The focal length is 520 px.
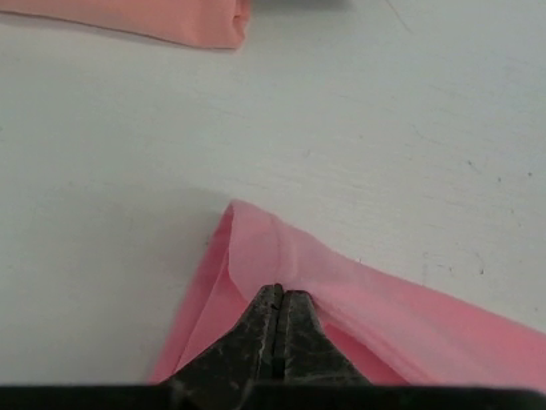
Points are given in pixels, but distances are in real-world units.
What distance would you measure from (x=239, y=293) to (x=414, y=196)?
0.107 meters

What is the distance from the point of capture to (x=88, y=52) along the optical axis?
0.884 feet

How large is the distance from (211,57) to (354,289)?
140mm

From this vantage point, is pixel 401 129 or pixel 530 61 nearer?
pixel 401 129

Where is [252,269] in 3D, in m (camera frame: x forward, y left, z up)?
(0.239, 0.009, -0.030)

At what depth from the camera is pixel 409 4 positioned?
0.312 meters

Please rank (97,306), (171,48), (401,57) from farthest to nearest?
1. (401,57)
2. (171,48)
3. (97,306)

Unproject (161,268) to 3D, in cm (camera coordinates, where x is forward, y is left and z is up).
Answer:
(24.2, 5.1, -2.9)

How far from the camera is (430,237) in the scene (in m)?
0.268

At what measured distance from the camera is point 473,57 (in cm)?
30.8

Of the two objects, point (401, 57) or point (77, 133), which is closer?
point (77, 133)

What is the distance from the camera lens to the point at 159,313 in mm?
235

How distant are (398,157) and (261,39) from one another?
97mm

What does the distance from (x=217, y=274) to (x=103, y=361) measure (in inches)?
2.43

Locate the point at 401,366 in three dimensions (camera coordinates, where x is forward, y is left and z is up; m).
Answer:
(0.226, -0.057, -0.072)

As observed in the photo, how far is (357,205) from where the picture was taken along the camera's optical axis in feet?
0.875

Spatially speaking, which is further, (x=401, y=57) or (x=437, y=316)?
(x=401, y=57)

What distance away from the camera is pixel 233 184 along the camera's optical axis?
260mm

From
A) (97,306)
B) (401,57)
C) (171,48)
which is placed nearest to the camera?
(97,306)

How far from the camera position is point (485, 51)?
0.311 m

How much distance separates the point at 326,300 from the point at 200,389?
6.20 inches

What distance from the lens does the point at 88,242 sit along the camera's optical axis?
0.788 feet

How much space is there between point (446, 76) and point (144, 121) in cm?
17.0
